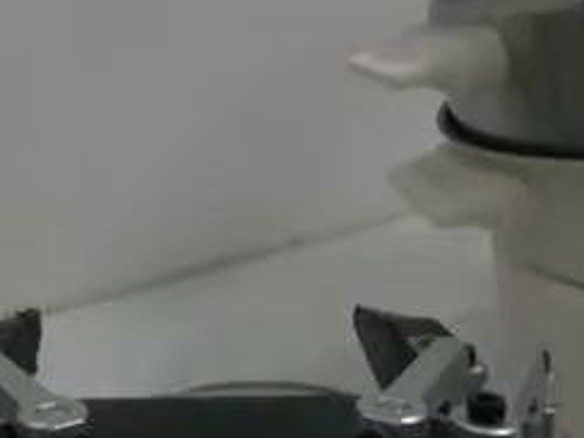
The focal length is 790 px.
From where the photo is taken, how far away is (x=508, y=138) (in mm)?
339

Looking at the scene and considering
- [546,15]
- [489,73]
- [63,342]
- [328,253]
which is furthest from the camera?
[328,253]

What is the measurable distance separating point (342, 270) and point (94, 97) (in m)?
0.255

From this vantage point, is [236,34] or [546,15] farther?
[236,34]

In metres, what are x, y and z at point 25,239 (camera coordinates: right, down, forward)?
(-0.243, 0.020, 0.696)

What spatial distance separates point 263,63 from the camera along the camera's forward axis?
682 mm

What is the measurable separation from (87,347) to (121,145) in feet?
0.585

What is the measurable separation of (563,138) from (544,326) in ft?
0.307

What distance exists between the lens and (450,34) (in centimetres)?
33.3

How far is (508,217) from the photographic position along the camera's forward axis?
34.0 centimetres

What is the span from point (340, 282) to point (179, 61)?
0.753ft

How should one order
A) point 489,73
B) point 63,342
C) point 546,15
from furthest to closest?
1. point 63,342
2. point 489,73
3. point 546,15

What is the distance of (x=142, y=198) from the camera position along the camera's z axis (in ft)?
2.297

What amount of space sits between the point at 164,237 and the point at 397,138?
22.5cm

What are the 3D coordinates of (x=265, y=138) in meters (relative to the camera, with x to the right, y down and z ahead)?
(-0.025, -0.071, 0.701)

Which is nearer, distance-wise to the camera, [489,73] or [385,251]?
[489,73]

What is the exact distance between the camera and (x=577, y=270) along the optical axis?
0.335 m

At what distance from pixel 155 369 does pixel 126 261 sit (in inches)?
6.98

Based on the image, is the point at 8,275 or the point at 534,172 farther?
the point at 8,275

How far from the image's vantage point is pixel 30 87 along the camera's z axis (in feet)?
2.161

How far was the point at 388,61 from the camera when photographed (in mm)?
342

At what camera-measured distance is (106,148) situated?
683 millimetres

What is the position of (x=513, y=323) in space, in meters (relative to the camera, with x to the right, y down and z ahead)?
(0.101, 0.047, 0.397)
